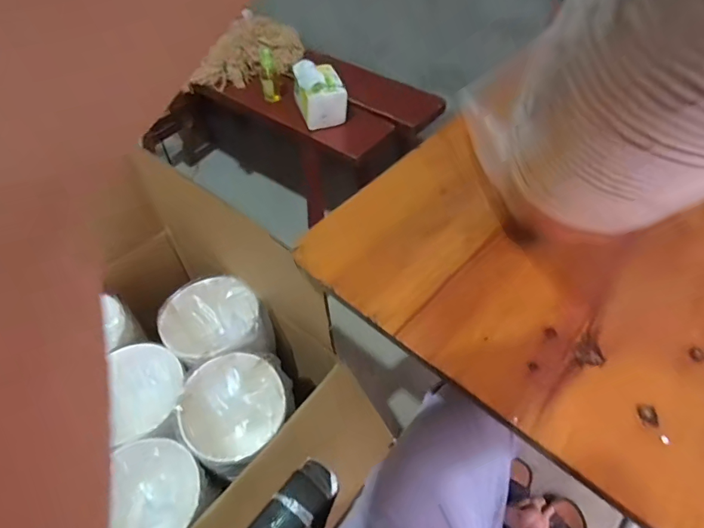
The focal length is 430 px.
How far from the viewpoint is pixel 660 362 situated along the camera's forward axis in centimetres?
42.3

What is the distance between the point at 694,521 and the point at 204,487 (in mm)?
546

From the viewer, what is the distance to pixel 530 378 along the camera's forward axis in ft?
1.346

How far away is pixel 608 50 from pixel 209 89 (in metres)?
0.980

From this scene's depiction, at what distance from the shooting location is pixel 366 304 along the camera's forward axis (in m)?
0.467

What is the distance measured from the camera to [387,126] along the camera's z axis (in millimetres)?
1043

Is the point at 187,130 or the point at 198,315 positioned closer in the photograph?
the point at 198,315

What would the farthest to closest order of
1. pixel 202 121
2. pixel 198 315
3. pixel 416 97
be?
1. pixel 202 121
2. pixel 416 97
3. pixel 198 315

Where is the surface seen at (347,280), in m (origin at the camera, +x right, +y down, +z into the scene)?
(-0.005, 0.018, 0.487)

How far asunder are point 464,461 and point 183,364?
455 mm

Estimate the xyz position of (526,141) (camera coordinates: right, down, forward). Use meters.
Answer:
(0.206, -0.146, 0.516)

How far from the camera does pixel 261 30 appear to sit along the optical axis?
115.4 cm

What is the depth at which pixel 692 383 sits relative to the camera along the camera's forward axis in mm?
410

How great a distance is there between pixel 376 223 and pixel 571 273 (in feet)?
0.755

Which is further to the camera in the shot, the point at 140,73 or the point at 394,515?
the point at 140,73

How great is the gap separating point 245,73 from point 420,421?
3.249 feet

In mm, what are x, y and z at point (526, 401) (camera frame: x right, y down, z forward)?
(158, 124, 395)

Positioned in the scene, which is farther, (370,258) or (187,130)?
(187,130)

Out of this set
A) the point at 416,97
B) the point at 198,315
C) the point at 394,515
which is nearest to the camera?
the point at 394,515

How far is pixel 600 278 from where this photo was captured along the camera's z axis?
0.469 metres

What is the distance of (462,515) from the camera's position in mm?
483

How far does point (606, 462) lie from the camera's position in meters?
0.362

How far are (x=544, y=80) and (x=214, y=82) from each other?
914 millimetres
